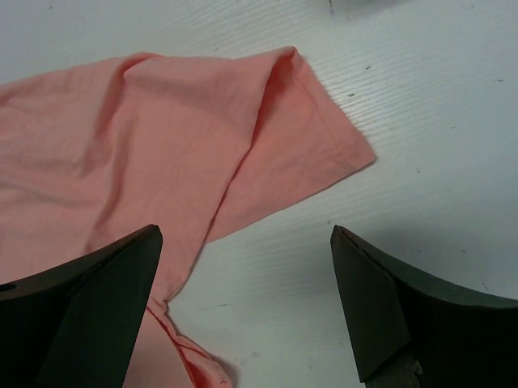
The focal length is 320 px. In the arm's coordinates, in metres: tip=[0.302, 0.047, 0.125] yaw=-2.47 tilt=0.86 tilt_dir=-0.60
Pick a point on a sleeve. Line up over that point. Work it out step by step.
Sleeve: at (307, 137)
Going straight down, the gripper lands at: (296, 209)
Offset right in the image ≈ 0.009 m
Offset up in the image ≈ 0.057 m
Image right, in the arm's axes = (cos(yaw), sin(yaw)) = (cos(-2.47), sin(-2.47)) = (-0.783, -0.622)
Image up, in the arm's axes = (-sin(yaw), cos(yaw)) = (0.622, -0.783)
Move = offset right × image right + offset up × image up = 0.009 × (-0.783, -0.622) + 0.057 × (0.622, -0.783) = (0.028, -0.050) m
Goal = tip + move = (0.302, 0.047) + (0.028, -0.050) = (0.330, -0.003) m
Length of the move = √(0.028² + (-0.050)²) = 0.057 m
Lined up before moving (within 0.02 m)? 0.057 ≥ 0.02, so no
